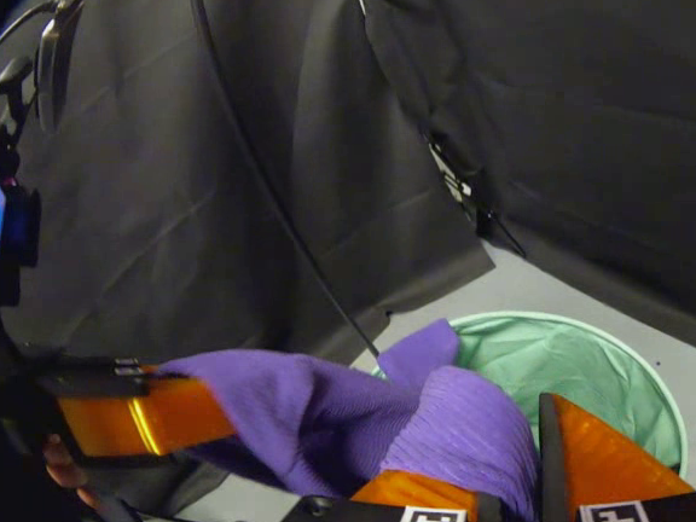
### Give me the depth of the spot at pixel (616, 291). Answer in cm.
77.7 cm

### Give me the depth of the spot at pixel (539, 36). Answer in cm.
52.5 cm

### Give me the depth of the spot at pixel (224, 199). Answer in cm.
95.0 cm

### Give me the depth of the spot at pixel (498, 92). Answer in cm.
70.9 cm

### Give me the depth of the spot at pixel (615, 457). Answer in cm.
7.8 cm

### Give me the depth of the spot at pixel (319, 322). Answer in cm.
125.1 cm

